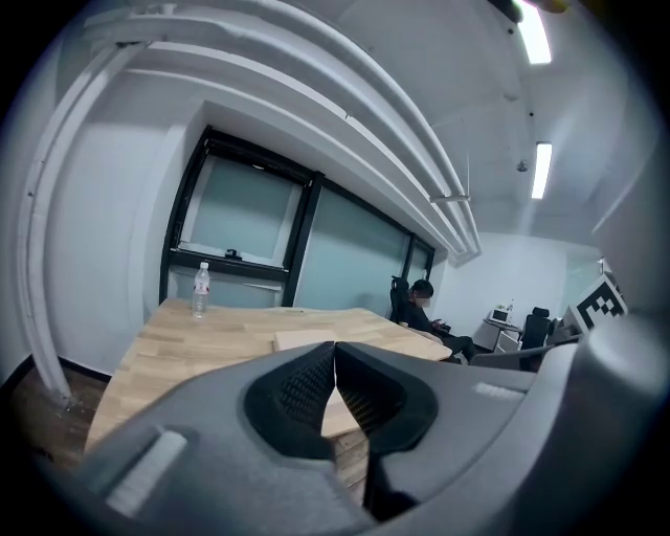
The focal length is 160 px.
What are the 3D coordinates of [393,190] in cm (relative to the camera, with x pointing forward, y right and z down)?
(140.9, 57.9, -74.4)

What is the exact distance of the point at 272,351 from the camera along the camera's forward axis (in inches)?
19.60

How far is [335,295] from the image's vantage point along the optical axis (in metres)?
1.628

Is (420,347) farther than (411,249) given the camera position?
No

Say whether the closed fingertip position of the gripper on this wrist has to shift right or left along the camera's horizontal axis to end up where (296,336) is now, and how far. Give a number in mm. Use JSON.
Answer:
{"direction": "left", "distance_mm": 142}

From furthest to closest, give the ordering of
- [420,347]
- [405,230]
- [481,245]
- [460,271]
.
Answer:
[460,271] → [481,245] → [405,230] → [420,347]

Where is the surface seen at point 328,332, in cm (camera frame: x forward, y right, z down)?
(63.0, -2.3, 27.7)

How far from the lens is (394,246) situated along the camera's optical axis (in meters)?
2.086

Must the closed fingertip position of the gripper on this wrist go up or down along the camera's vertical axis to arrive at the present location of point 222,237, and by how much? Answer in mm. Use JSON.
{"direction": "up", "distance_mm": 259}

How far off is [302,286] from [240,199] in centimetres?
86.9

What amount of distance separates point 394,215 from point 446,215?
0.741 metres

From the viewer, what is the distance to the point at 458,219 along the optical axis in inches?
69.88

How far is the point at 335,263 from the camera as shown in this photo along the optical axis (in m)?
1.567

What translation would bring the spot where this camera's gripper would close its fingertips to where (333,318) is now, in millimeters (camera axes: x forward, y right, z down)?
(864, -10, 282)

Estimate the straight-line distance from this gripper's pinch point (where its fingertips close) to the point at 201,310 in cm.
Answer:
71.5

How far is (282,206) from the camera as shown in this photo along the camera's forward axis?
3.907 ft

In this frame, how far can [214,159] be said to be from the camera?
83.4cm

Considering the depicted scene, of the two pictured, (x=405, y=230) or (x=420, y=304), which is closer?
(x=420, y=304)

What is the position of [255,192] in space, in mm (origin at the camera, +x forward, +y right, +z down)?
(1058, -584, -556)

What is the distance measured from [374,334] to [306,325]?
390 millimetres

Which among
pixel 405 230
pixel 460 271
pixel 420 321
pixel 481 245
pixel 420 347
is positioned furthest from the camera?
pixel 460 271

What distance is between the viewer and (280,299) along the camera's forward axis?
4.221 ft

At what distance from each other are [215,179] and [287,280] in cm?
92.8

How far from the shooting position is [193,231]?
86.1 cm

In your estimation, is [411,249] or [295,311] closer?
[295,311]

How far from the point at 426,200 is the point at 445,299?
2.599m

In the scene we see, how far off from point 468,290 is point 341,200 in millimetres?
3353
